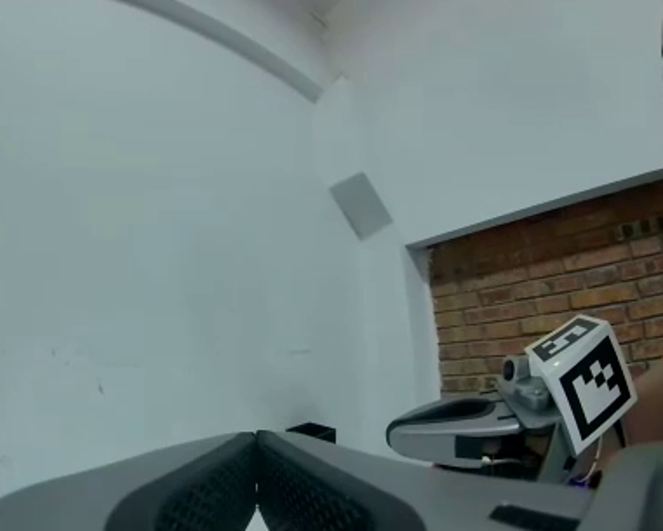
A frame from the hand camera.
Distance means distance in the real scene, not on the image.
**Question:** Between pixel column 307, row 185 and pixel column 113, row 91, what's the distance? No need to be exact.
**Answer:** 68 centimetres

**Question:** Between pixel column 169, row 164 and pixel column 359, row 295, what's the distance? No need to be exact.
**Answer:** 78 centimetres

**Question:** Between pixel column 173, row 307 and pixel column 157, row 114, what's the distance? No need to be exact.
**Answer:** 52 centimetres

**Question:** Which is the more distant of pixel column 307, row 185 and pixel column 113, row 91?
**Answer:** Pixel column 307, row 185

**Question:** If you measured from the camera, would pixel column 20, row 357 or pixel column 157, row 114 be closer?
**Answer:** Pixel column 20, row 357

